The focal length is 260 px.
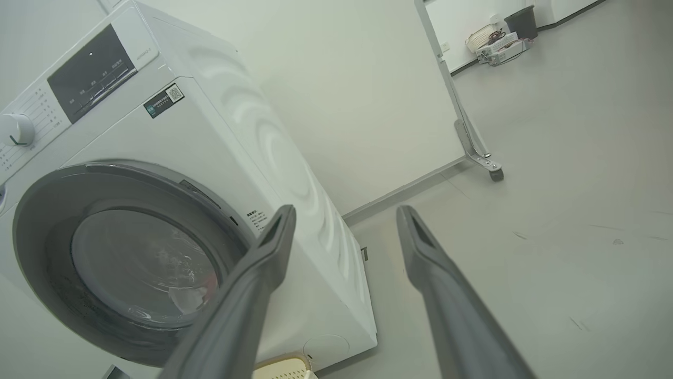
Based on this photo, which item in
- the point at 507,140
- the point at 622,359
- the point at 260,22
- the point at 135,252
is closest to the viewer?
the point at 622,359

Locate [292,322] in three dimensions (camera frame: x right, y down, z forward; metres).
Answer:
(-0.100, 0.251, 0.583)

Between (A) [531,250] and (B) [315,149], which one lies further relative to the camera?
(B) [315,149]

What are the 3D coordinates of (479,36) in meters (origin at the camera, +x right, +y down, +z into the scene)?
(1.440, -1.767, 2.549)

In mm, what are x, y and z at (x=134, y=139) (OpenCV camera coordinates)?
(-315, -112, 396)

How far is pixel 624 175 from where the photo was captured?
27.05 inches

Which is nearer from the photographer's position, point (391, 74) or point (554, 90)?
point (391, 74)

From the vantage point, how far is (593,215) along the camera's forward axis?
64.5cm

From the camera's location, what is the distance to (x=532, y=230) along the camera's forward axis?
71.0 centimetres

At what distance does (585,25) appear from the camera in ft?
6.483

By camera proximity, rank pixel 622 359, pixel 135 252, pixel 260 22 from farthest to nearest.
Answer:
pixel 260 22 > pixel 135 252 > pixel 622 359

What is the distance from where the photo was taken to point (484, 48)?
2.476 m

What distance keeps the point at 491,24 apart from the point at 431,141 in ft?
8.049

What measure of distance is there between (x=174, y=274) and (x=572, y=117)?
5.059 ft

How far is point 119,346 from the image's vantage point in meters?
0.554

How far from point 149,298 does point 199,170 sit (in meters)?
0.388

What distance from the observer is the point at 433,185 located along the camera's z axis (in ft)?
3.850

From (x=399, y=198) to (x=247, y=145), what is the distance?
85.4 cm

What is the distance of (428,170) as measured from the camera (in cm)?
109.8

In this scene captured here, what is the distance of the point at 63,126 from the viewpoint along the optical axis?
373 millimetres

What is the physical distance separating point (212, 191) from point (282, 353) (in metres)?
0.424

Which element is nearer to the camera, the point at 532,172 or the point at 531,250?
the point at 531,250

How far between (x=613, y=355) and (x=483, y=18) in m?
3.141
